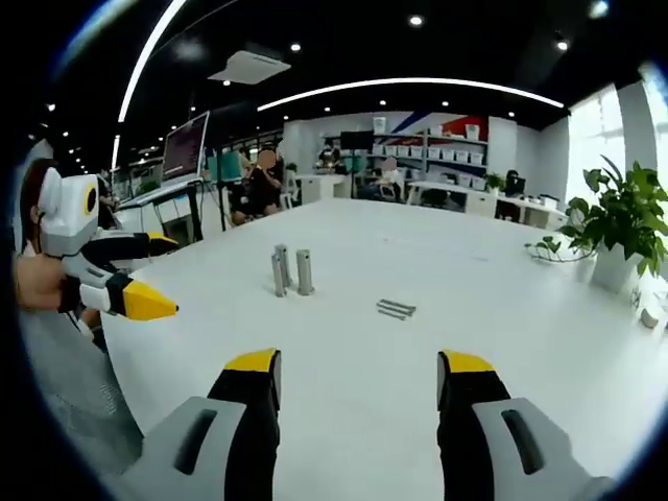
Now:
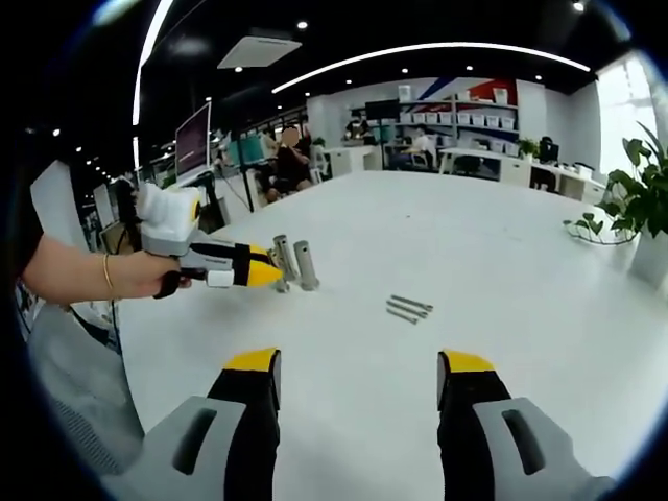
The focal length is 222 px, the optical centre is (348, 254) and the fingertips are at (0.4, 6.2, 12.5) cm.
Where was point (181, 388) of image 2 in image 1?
[181, 381]
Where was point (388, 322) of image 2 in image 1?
[379, 320]
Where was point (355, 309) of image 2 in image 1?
[350, 310]
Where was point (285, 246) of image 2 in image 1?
[285, 254]
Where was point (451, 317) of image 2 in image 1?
[432, 315]
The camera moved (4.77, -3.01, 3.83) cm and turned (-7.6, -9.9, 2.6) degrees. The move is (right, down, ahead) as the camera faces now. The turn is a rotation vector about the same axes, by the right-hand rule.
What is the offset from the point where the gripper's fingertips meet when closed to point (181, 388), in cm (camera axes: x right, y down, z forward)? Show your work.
Same point in image 1: (181, 381)
Lens distortion: too large to triangulate
Depth by eye ≈ 15.3 cm
Right of the camera ≈ -18.0 cm
Down from the camera ≈ 14.5 cm
From the fingertips = (right, down, depth) - fingertips = (-18.0, 14.5, 15.3) - (0.4, 6.2, 12.5) = (-18.4, 8.3, 2.8) cm
Between the fingers? no
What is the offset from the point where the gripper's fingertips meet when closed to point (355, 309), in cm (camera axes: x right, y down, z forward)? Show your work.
Same point in image 1: (350, 310)
Lens distortion: small
Corrected for the turn = (350, 310) rotated by (7.6, 9.9, -2.6) degrees = (390, 279)
Parallax in x = 390 - 355 = 35 px
Pixels from centre = 390 - 348 = 42 px
Depth = (focal length * move right - pixels from centre * move ahead) / parallax = (222 * 4.77 - 42 * 3.83) / 35 = (1058.94 - 160.86) / 35 = 898.08 / 35 = 25.7 cm
Right of the camera ≈ 0.9 cm
Down from the camera ≈ 6.5 cm
From the fingertips = (right, down, depth) - fingertips = (0.9, 6.5, 25.7) - (0.4, 6.2, 12.5) = (0.5, 0.3, 13.2) cm
Between the fingers? no
